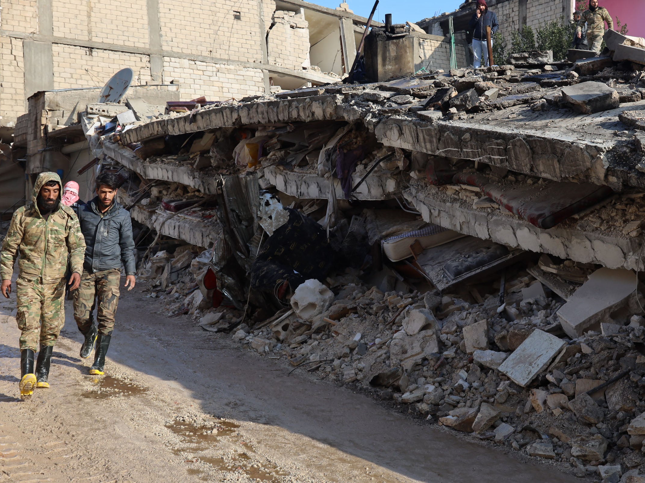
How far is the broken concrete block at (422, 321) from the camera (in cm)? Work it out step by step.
Edge pixels: (402, 327), (435, 317)
Physical size ≈ 25.4 cm
Apparent size = √((435 - 402)² + (327 - 317)²) = 34 px
Focal length ≈ 680 px
Depth = focal length × physical size / apparent size = 680 × 25.4 / 34 = 508.0 cm
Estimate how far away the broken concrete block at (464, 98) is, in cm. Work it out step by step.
Edge pixels: (450, 107), (476, 90)
Physical size ≈ 26.4 cm
Apparent size = √((476 - 450)² + (107 - 90)²) = 31 px
Depth = focal length × physical size / apparent size = 680 × 26.4 / 31 = 579.1 cm
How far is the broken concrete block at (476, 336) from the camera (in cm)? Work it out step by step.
Edge pixels: (486, 320), (466, 352)
Physical size ≈ 26.4 cm
Apparent size = √((486 - 466)² + (352 - 320)²) = 38 px
Depth = focal length × physical size / apparent size = 680 × 26.4 / 38 = 472.4 cm
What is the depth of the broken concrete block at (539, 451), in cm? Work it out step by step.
Edge pixels: (526, 448), (555, 453)
Physical size ≈ 15.7 cm
Apparent size = √((555 - 526)² + (453 - 448)²) = 29 px
Depth = focal length × physical size / apparent size = 680 × 15.7 / 29 = 368.1 cm
